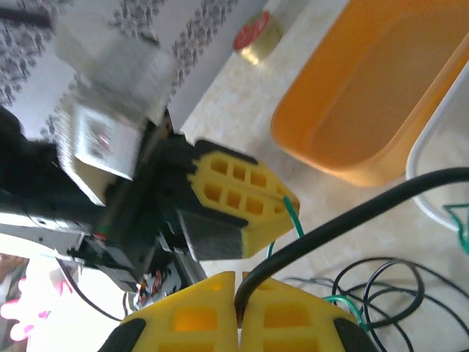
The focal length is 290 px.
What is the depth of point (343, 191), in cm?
31.9
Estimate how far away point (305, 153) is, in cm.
36.6
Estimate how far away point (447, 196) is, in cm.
24.2
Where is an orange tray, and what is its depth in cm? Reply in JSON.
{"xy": [352, 115], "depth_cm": 34.8}
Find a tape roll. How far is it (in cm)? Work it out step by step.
Location: (256, 40)
Endpoints: (241, 55), (275, 20)
Apparent size = √((275 - 241)² + (55 - 20)²) = 49 px
True size ≈ 8.9 cm
Distance from the camera = focal length × true size / apparent size = 290 × 8.9 / 49 = 52.7 cm
